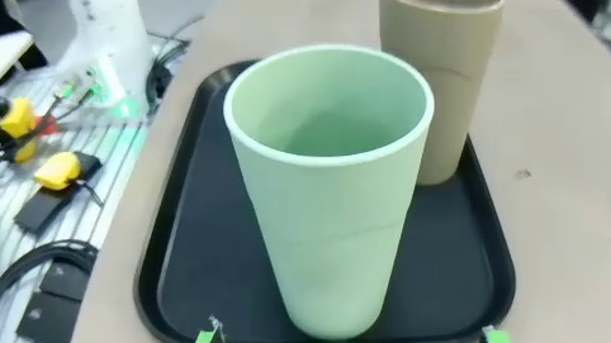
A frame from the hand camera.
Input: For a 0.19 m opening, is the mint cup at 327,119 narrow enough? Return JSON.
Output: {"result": true}
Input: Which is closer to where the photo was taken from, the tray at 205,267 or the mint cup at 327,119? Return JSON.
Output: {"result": "mint cup"}
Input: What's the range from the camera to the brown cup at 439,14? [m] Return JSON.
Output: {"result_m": 0.25}
